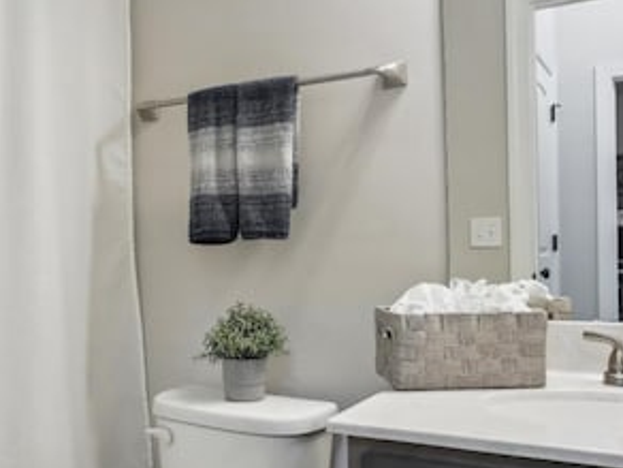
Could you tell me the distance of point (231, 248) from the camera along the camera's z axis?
1.73 m

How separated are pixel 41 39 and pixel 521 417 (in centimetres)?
130

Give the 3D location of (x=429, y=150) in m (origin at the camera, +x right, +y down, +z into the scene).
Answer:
(0.25, -0.18, 1.54)

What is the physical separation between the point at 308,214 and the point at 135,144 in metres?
0.57

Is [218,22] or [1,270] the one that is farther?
[218,22]

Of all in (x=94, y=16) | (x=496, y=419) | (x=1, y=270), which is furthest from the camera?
(x=94, y=16)

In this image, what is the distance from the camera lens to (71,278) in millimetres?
1626

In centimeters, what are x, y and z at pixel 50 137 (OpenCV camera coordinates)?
(-63, -23, 156)

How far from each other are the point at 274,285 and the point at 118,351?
1.54 ft

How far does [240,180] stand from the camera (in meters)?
1.59

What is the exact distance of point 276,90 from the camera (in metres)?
1.58

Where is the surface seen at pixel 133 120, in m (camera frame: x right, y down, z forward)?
(-0.50, -0.32, 1.85)

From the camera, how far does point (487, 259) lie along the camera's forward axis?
1.50 meters

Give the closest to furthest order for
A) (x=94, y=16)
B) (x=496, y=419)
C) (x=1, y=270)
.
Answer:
1. (x=496, y=419)
2. (x=1, y=270)
3. (x=94, y=16)

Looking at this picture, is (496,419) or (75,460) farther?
(75,460)

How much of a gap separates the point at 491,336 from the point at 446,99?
542mm

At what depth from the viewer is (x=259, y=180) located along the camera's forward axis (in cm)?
156

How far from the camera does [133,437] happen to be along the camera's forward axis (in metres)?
1.76

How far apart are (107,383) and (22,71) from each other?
816 mm

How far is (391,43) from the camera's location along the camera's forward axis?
157cm

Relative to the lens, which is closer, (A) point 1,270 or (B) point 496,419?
(B) point 496,419

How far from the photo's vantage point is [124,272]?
1.77m

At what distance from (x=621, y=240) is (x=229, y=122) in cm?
88
